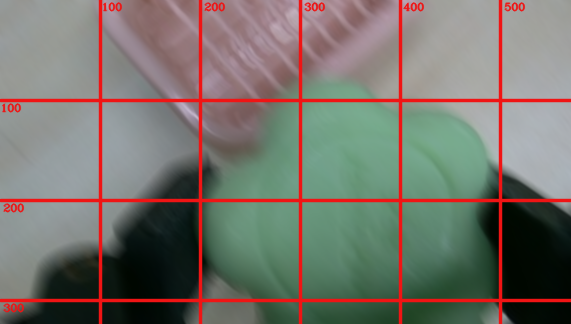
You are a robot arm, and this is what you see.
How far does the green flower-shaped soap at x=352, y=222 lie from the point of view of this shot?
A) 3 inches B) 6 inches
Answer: A
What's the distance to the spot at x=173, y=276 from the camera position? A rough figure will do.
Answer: 3 inches
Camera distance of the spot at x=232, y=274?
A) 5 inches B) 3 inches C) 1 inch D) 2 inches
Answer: B
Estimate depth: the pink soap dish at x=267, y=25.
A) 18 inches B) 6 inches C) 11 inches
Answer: B
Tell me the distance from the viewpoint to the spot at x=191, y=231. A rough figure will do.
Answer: 3 inches
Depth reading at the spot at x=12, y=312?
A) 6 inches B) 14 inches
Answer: A
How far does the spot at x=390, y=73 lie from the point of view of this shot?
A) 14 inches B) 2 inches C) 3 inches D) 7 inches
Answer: D
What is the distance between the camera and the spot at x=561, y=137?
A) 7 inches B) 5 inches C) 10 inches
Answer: A
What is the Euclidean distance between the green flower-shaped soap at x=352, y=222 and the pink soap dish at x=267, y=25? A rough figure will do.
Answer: 5 inches
